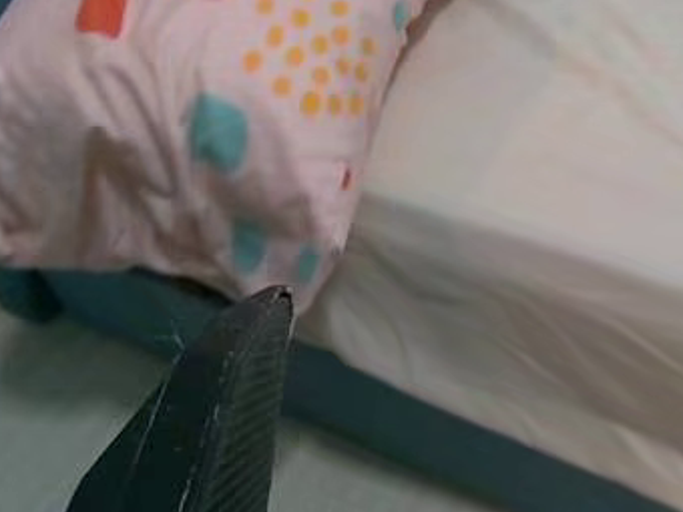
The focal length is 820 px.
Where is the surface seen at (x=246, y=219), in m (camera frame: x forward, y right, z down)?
(0.603, -0.067, -0.026)

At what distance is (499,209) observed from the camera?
1.989ft

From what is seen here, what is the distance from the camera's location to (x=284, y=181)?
0.562 meters

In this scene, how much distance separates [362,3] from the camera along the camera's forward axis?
0.609 meters

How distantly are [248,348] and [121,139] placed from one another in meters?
0.519

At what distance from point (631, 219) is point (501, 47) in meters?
0.240

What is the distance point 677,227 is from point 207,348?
548mm

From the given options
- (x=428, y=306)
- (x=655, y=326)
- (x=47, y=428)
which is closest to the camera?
(x=655, y=326)

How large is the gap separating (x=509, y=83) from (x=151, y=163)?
31.4 cm

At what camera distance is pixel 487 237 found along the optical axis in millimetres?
604

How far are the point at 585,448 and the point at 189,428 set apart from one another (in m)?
0.647

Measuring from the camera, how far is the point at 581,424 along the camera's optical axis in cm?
66.4

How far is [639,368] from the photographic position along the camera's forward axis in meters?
0.590

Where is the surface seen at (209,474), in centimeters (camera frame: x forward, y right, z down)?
(7.7, -1.2, 2.0)

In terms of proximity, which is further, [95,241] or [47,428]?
[47,428]

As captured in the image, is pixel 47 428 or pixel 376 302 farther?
pixel 47 428

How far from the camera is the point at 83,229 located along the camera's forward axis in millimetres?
675

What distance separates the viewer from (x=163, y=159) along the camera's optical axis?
0.588 meters

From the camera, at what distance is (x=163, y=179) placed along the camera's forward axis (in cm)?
60.1

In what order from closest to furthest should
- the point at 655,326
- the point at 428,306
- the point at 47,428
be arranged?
the point at 655,326 → the point at 428,306 → the point at 47,428

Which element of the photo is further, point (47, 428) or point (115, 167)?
point (47, 428)

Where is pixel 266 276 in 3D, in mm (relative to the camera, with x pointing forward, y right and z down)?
(618, -54, 14)

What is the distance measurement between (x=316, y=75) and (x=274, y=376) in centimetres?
48.6
